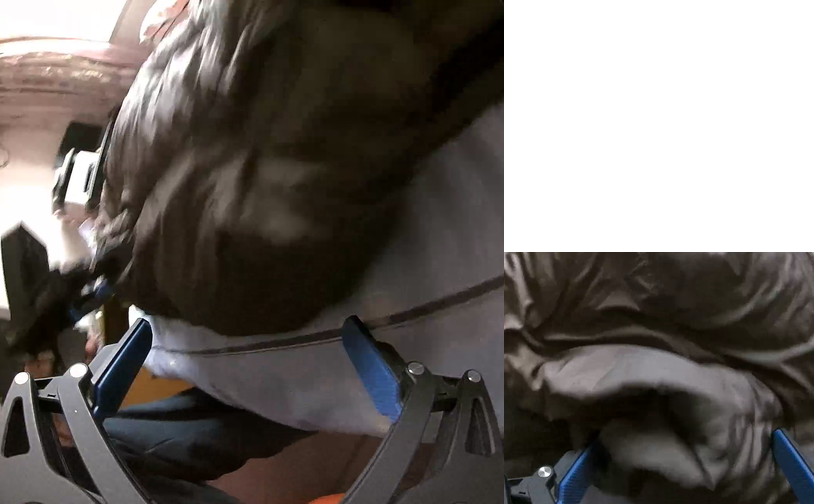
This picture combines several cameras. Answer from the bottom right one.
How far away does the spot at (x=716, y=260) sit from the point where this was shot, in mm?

about 88 millimeters

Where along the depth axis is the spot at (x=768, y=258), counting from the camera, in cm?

about 8.9 centimeters

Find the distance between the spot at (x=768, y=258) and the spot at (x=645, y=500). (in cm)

about 19.9 centimeters

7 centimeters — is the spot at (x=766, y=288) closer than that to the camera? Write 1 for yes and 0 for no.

0

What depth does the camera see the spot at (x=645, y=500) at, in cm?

about 14.7 centimeters

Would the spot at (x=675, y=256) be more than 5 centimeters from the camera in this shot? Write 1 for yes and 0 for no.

1

